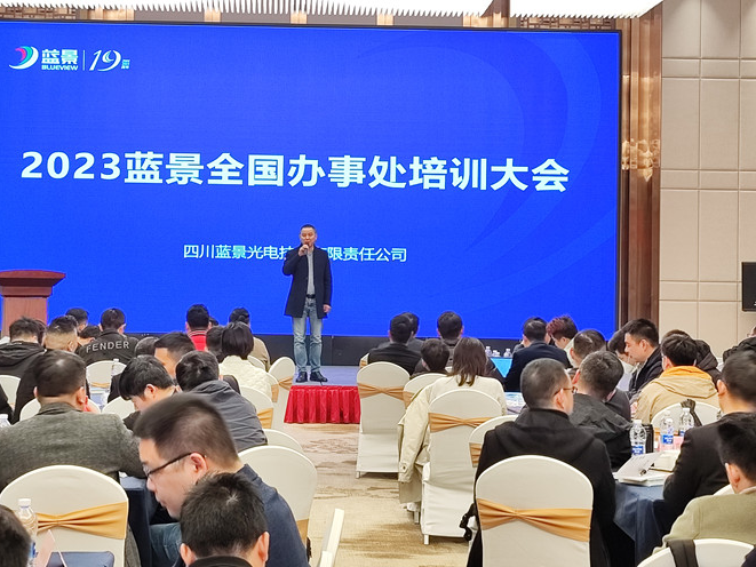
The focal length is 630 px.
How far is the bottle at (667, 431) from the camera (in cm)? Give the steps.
Opposite edges: (666, 415), (666, 451)
Physical size ≈ 17.0 cm
Apparent size = 451 - 415 = 36 px
Depth = focal length * physical size / apparent size = 630 * 17.0 / 36 = 297.5 cm
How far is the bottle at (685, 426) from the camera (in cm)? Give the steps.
Opposite edges: (686, 407), (678, 449)
Physical size ≈ 20.1 cm
Apparent size = sqrt((686 - 678)^2 + (449 - 407)^2) = 43 px
Depth = focal length * physical size / apparent size = 630 * 20.1 / 43 = 294.5 cm
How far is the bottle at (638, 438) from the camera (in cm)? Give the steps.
Opposite edges: (638, 420), (638, 456)
Physical size ≈ 15.4 cm
Apparent size = 456 - 420 = 36 px
Depth = focal length * physical size / apparent size = 630 * 15.4 / 36 = 269.5 cm
